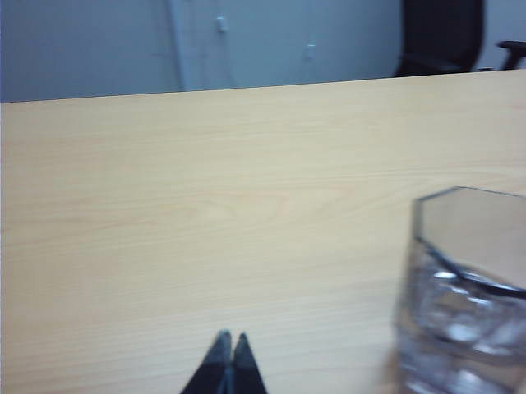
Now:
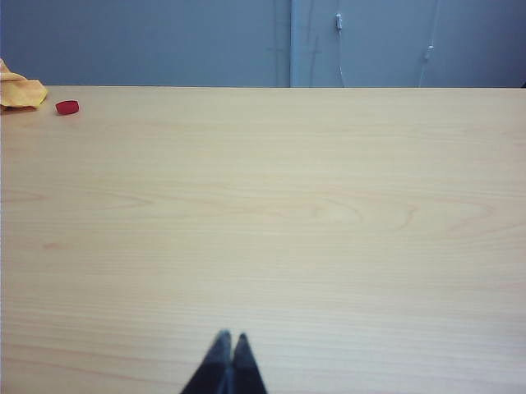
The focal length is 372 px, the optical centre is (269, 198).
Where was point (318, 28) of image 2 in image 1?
[202, 31]
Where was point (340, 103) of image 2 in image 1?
[218, 105]
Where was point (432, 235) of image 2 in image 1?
[298, 222]
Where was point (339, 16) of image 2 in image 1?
[220, 18]
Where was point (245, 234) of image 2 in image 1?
[117, 251]
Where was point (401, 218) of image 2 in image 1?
[272, 211]
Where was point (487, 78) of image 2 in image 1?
[363, 69]
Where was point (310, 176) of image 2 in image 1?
[186, 181]
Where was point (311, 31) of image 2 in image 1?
[195, 35]
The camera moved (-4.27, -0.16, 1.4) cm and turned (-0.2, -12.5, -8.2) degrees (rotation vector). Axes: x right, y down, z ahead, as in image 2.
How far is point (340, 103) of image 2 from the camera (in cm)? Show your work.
In image 1: (218, 105)
Lens distortion: small
With the camera's turn undone = (218, 105) rotated by (0.2, 12.5, 8.2) degrees = (313, 103)
Parallax in x = 313 - 340 = -27 px
Pixels from centre = 313 - 269 = 44 px
Depth = (focal length · move right - pixels from centre · move ahead) / parallax = (372 · (-4.27) - 44 · 1.4) / (-27) = (-1588.44 - 61.6) / (-27) = -1650.04 / (-27) = 61.1 cm
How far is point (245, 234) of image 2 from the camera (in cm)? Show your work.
In image 1: (117, 251)
Lens distortion: small
With the camera's turn undone = (117, 251) rotated by (0.2, 12.5, 8.2) degrees = (200, 231)
Parallax in x = 200 - 245 = -45 px
Pixels from centre = 200 - 269 = -69 px
Depth = (focal length · move right - pixels from centre · move ahead) / parallax = (372 · (-4.27) - (-69) · 1.4) / (-45) = (-1588.44 - (-96.6)) / (-45) = -1491.84 / (-45) = 33.2 cm
